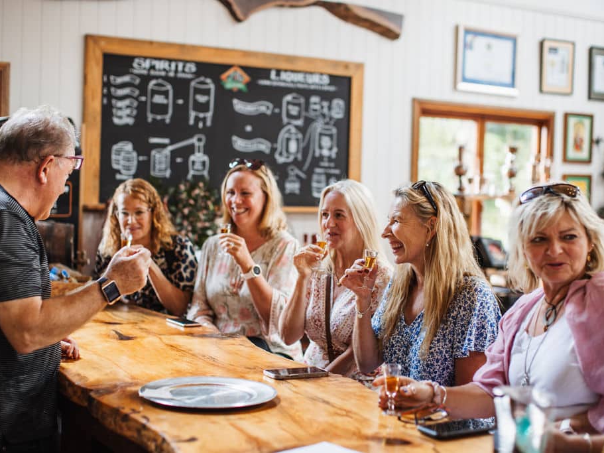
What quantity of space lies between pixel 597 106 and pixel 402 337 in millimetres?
5097

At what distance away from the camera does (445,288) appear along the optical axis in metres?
2.34

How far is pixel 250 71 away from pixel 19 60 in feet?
5.44

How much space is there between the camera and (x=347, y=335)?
285cm

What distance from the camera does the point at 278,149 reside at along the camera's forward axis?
5598mm

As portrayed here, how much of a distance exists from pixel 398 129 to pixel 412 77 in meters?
0.46

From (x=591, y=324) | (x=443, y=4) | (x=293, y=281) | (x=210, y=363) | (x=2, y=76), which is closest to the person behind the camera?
(x=591, y=324)

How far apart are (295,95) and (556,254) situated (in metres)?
4.04

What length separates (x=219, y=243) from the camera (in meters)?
3.22

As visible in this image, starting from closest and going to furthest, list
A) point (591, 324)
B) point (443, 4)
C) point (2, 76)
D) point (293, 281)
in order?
point (591, 324), point (293, 281), point (2, 76), point (443, 4)

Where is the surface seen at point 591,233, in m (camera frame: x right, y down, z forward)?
(0.76, 0.02, 1.84)

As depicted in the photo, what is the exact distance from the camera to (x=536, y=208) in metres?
1.86

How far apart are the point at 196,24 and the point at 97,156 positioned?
1.24 metres

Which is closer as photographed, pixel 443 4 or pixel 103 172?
pixel 103 172

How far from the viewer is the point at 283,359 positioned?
7.79 ft

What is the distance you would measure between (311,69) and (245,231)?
7.92 ft

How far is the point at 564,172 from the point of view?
6.52 metres

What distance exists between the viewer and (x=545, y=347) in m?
1.82

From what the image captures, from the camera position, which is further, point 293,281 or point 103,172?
point 103,172

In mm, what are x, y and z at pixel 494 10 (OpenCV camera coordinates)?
(1714, -1920, 6209)

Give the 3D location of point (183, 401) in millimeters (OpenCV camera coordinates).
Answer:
(-299, 441, 1776)

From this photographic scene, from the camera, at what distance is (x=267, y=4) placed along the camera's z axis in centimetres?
541

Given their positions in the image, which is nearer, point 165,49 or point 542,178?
point 165,49
